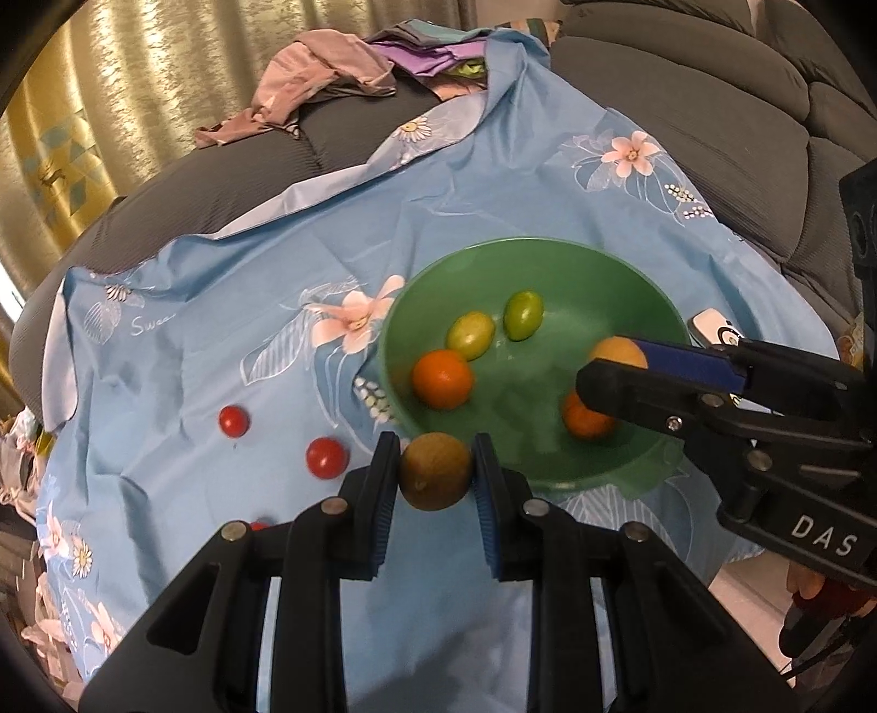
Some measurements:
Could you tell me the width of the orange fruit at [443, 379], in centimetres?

The orange fruit at [443, 379]: about 4.5 centimetres.

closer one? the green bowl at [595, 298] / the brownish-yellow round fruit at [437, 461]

Looks like the brownish-yellow round fruit.

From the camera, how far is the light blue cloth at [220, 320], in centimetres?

Estimated at 36.5 centimetres.

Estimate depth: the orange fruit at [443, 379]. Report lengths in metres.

Around 0.234 metres.

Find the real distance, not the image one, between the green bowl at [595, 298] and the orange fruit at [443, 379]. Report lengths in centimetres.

It comes to 14.8 centimetres.

